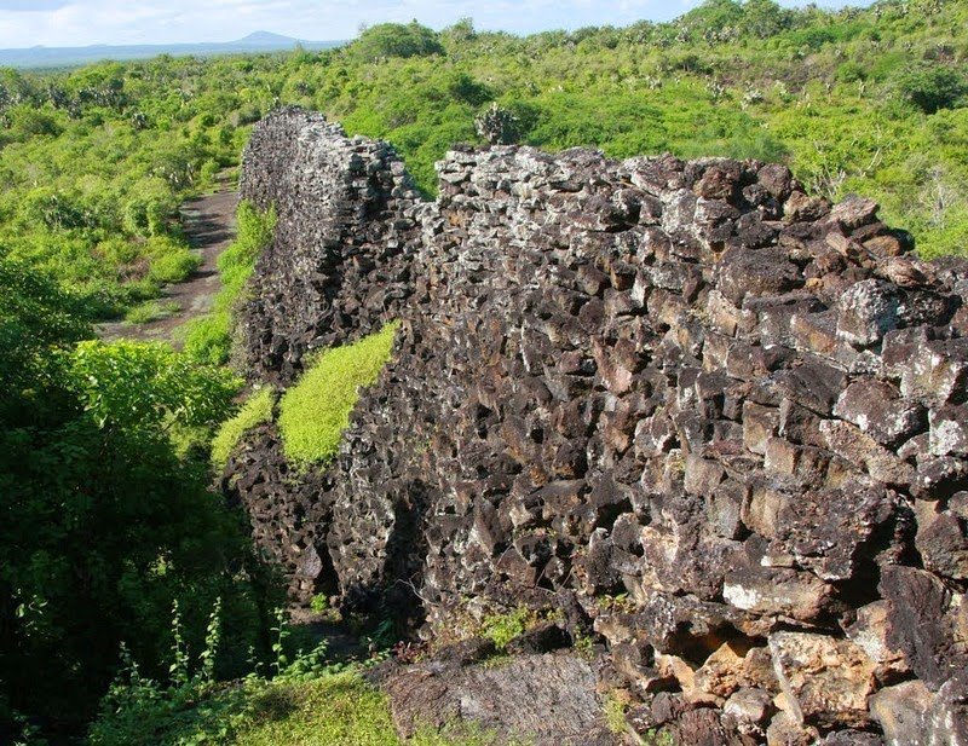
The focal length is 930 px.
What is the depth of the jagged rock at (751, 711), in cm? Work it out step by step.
Edge pixels: (722, 711), (772, 711)
True span ~ 29.2 cm
Span in the image = 772 - 722 = 50 px
Distance from the camera = focal length * true span / span in the image = 930 * 29.2 / 50 = 543.1 cm
